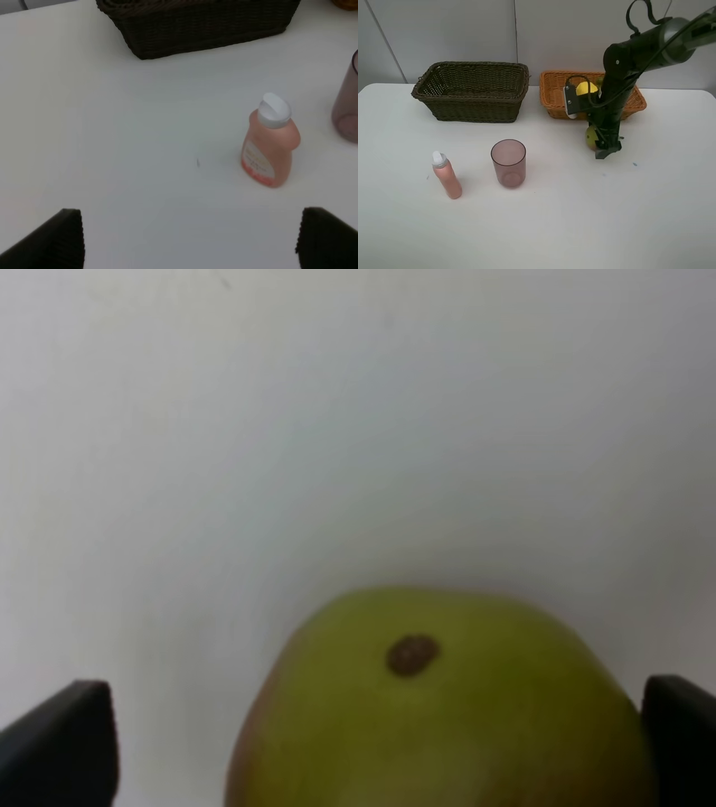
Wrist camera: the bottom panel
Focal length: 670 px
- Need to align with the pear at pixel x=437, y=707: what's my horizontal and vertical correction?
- right: 0.6 centimeters, up: 1.7 centimeters
